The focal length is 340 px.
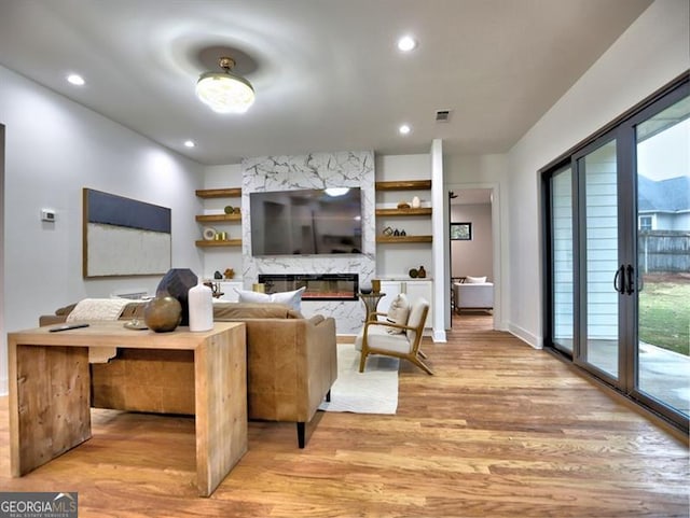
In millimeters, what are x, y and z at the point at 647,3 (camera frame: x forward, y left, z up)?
(2357, -2107, 1780)

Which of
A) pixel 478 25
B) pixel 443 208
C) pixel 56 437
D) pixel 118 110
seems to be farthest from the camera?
pixel 443 208

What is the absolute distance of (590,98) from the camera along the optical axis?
3186mm

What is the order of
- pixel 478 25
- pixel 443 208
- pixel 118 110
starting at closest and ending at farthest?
pixel 478 25 < pixel 118 110 < pixel 443 208

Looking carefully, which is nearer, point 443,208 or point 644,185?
point 644,185

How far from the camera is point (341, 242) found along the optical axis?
18.6ft

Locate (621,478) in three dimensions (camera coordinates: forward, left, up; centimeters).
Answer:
(180, -148, -117)

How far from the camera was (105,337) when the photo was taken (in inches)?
69.7

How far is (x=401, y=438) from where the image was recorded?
2230mm

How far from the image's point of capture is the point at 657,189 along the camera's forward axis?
2506mm

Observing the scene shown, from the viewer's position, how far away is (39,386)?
2.01 metres

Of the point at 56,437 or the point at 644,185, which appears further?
the point at 644,185

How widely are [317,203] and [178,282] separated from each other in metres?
3.93

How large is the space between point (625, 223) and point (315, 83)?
304 cm

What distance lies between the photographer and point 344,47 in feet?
9.31

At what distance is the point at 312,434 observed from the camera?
7.54 ft

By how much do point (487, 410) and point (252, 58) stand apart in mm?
3527

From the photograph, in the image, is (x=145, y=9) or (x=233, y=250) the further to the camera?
(x=233, y=250)

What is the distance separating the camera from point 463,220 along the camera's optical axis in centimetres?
921

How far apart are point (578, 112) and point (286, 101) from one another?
305cm

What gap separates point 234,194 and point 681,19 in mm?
5801

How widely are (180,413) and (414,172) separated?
193 inches

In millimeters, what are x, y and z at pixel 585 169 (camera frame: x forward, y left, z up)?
(3480, -2479, 921)
